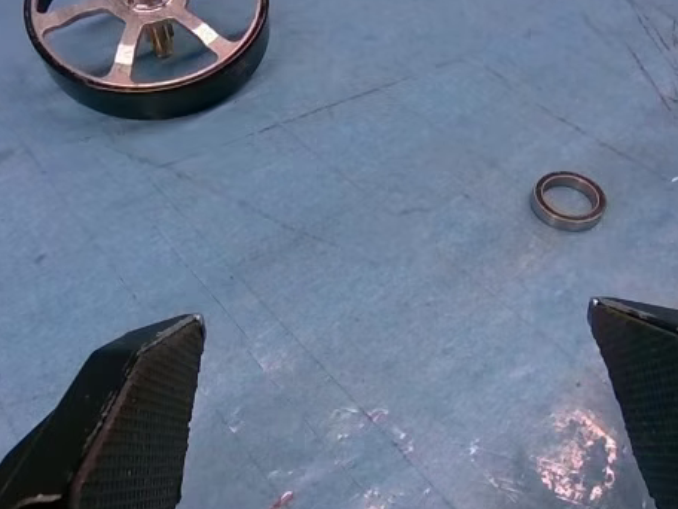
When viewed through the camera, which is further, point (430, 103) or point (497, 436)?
point (430, 103)

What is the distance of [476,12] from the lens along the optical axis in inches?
9.26

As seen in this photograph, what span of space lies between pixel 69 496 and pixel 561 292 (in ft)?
0.416

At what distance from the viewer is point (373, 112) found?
200 millimetres

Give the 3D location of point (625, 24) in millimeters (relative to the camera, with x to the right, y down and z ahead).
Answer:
(112, -90, 226)

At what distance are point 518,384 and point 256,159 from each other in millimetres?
105

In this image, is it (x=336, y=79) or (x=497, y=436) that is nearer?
(x=497, y=436)

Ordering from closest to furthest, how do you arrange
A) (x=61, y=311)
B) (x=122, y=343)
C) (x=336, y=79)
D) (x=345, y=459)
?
1. (x=122, y=343)
2. (x=345, y=459)
3. (x=61, y=311)
4. (x=336, y=79)

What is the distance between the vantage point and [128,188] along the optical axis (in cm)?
18.4

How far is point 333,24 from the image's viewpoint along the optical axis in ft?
0.772

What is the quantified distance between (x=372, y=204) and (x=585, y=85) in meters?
0.094

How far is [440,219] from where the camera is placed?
0.169 meters

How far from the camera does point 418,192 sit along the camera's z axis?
176 millimetres

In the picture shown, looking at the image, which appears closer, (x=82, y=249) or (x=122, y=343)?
(x=122, y=343)

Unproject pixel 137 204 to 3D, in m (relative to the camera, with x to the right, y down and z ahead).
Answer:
(-0.062, -0.015, 0.179)

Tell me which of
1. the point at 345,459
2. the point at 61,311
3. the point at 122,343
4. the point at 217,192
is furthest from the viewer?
the point at 217,192

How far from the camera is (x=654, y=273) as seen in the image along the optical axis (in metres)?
0.155

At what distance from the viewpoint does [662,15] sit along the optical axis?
22.8 centimetres

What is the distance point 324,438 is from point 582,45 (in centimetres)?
17.6

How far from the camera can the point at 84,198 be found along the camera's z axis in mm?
182

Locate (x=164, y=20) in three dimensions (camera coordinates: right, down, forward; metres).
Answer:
(-0.061, -0.081, 0.201)

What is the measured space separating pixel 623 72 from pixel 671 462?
0.167 metres

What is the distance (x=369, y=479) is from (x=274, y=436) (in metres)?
0.023
